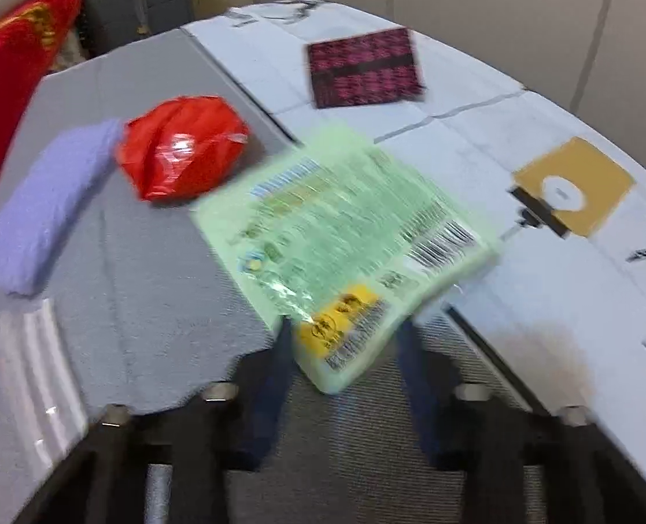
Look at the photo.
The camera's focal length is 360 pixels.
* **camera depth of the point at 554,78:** 37.7 cm
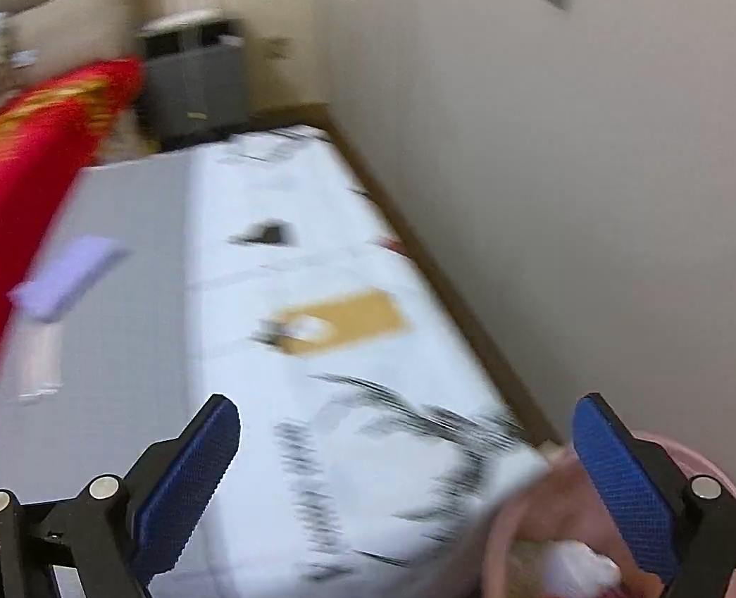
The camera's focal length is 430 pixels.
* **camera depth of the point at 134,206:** 56.0 cm
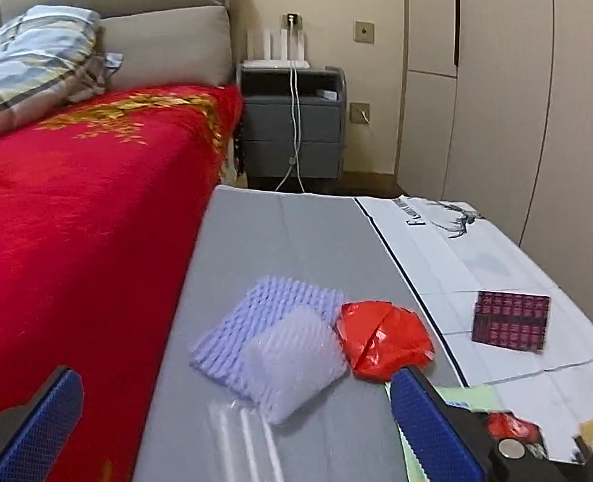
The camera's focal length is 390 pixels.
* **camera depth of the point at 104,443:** 17.7 cm
